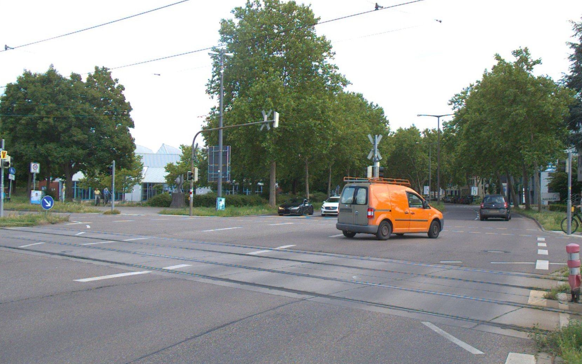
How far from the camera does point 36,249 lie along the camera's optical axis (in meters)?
14.7

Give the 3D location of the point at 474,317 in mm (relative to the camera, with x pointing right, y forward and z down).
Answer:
(2371, 7209, 1667)

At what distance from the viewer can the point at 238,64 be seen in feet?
156

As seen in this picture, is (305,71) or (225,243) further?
(305,71)

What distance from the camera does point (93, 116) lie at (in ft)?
172

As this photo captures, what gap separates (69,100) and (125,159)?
806 centimetres

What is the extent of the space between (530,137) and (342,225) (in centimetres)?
3163

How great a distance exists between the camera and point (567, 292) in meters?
8.94

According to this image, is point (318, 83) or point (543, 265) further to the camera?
point (318, 83)

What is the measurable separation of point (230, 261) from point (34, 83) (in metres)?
47.1

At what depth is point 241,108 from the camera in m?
44.4

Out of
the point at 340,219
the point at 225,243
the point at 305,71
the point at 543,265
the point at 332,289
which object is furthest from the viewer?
the point at 305,71

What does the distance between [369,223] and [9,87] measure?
4636cm

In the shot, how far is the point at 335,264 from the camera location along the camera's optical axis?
1248 centimetres

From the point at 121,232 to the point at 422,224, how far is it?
1076 cm

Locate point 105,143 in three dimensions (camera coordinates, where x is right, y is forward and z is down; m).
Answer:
(-17.12, 53.01, -3.38)

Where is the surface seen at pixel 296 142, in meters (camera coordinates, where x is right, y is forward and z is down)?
(0.52, 49.95, -3.30)

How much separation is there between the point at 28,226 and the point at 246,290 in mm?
17676

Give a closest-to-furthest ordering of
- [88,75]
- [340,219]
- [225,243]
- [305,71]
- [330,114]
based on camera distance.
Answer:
[225,243]
[340,219]
[330,114]
[305,71]
[88,75]

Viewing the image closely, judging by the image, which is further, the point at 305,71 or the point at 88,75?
the point at 88,75

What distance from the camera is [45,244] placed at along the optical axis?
15810 millimetres

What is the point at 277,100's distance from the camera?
4764 cm

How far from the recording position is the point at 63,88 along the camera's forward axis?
169 feet
